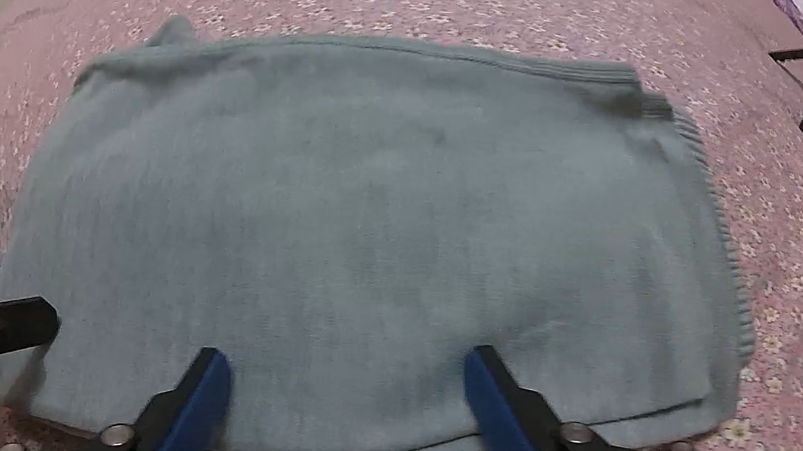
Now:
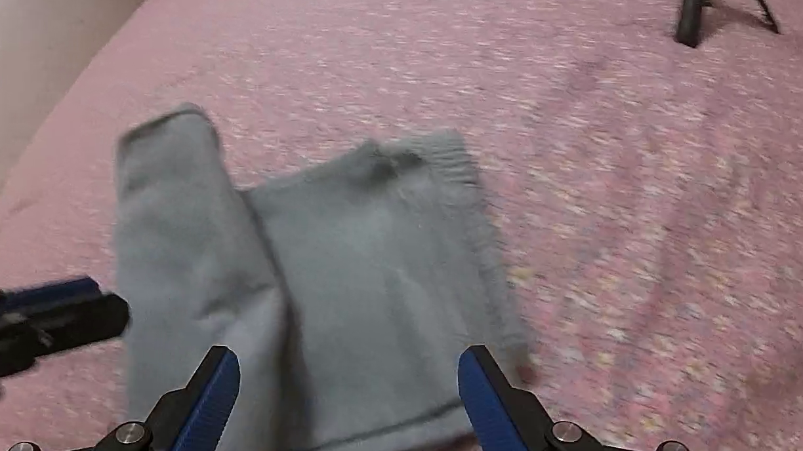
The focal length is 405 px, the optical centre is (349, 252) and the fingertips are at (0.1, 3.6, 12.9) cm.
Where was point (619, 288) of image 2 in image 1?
[779, 323]
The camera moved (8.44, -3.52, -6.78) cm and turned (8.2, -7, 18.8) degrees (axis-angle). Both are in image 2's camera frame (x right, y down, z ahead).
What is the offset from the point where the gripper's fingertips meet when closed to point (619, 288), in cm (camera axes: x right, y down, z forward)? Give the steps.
Match in image 1: (779, 323)
Lens distortion: too large to triangulate
Depth ≈ 13.7 cm
Right of the camera ≈ 10.9 cm
Down from the camera ≈ 1.4 cm
Offset = (right, down, depth) - fingertips = (10.9, 1.4, 13.7) - (0.1, 3.6, 12.9) = (10.8, -2.2, 0.8) cm
Between the fingers? no
